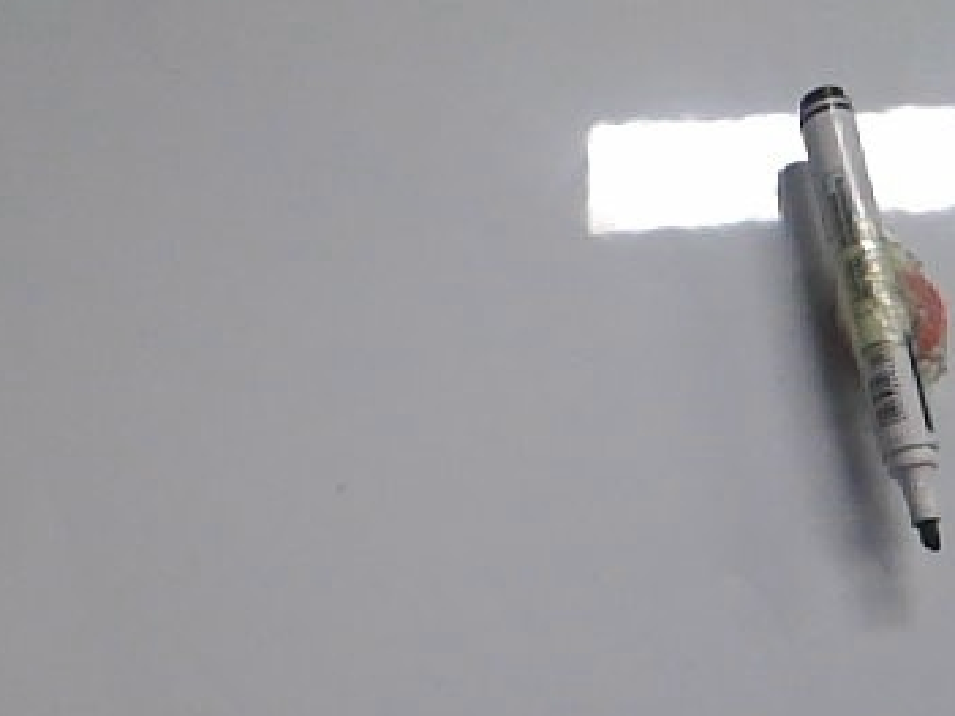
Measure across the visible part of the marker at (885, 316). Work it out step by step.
Physical size ≈ 1.7 cm
Endpoints: (845, 326), (908, 311)
Apparent size = sqrt((908 - 845)^2 + (326 - 311)^2) = 65 px
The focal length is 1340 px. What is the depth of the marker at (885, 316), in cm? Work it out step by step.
Depth = focal length * physical size / apparent size = 1340 * 1.7 / 65 = 35.0 cm
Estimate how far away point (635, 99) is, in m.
0.406
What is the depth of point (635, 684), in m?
0.349
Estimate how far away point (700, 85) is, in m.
0.408
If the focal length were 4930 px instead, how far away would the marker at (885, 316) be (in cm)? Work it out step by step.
Depth = focal length * physical size / apparent size = 4930 * 1.7 / 65 = 128.9 cm
